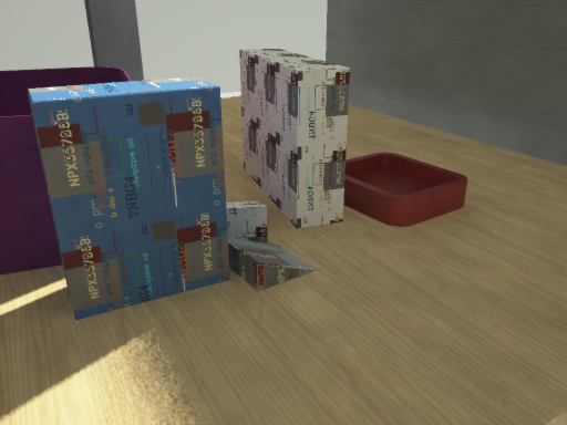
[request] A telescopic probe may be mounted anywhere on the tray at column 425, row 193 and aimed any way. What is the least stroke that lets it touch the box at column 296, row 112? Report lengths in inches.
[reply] around 0.4 inches
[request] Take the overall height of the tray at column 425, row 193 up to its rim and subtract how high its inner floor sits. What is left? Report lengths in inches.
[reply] around 0.7 inches
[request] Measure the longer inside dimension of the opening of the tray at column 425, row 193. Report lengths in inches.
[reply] around 4.0 inches
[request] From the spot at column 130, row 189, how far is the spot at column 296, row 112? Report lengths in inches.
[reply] around 6.2 inches
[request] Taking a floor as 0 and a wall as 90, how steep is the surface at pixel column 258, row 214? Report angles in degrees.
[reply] around 90°
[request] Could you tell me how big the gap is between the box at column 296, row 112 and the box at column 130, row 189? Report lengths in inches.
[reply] around 3.3 inches
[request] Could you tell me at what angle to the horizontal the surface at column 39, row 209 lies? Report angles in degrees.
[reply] around 90°
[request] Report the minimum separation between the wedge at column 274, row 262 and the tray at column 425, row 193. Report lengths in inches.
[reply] around 4.0 inches
